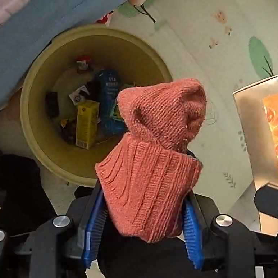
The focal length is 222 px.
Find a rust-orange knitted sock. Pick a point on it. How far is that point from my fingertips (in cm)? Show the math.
Where the fingertips would meet: at (141, 182), depth ≈ 13.1 cm
Rust-orange knitted sock: at (156, 158), depth ≈ 8.7 cm
Forward = object depth − fingertip depth = 8.7 − 13.1 = -4.4 cm
Right of the fingertips ≈ 0.6 cm
Down from the fingertips ≈ -2.2 cm
Straight-line distance = √(forward² + right² + down²) = √((-4.4)² + 0.6² + (-2.2)²) = 5.0 cm
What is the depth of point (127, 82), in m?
0.584
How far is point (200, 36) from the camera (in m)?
0.711
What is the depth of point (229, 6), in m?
0.738
